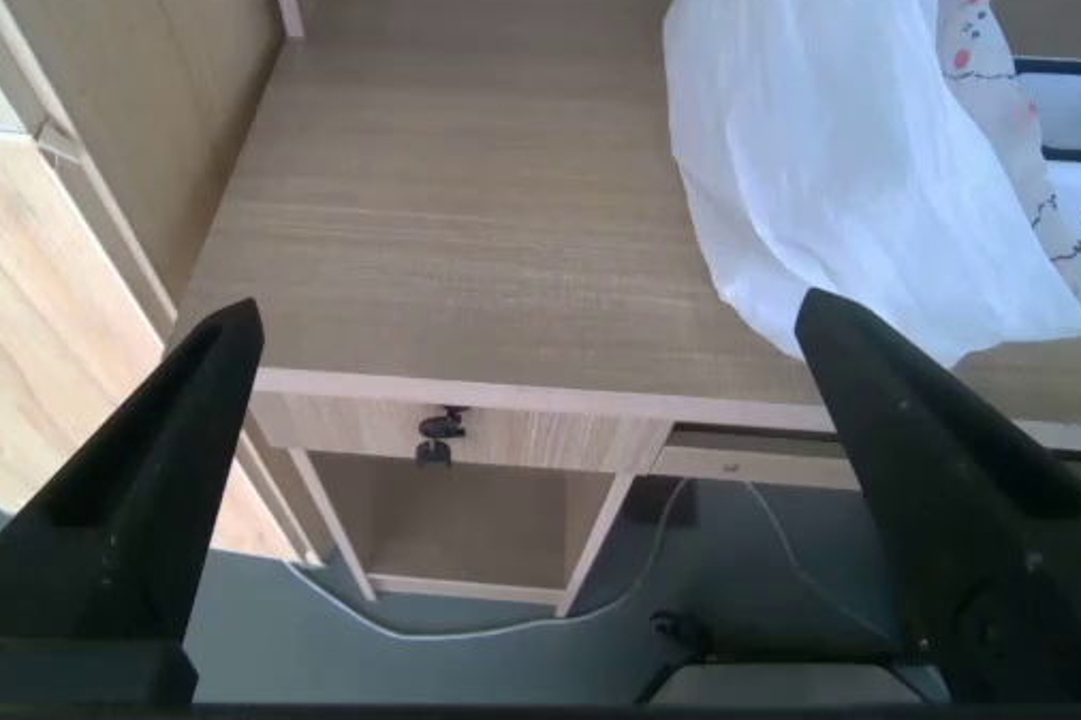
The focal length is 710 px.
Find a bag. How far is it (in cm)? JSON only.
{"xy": [857, 129], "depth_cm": 34.6}
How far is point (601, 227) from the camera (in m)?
0.471
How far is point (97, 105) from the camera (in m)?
0.391
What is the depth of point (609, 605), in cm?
100.8
